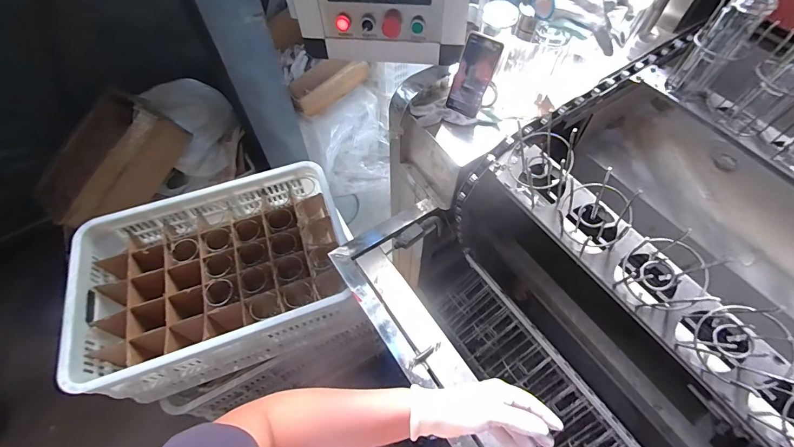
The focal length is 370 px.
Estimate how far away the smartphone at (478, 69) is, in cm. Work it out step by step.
Edge pixels: (487, 35), (459, 113)
Real size parallel to the image plane ~ 17.3 cm
Size in pixels = sqrt((487 - 459)**2 + (113 - 35)**2) = 83 px
Depth = focal length * real size / size in pixels = 370 * 17.3 / 83 = 77.1 cm
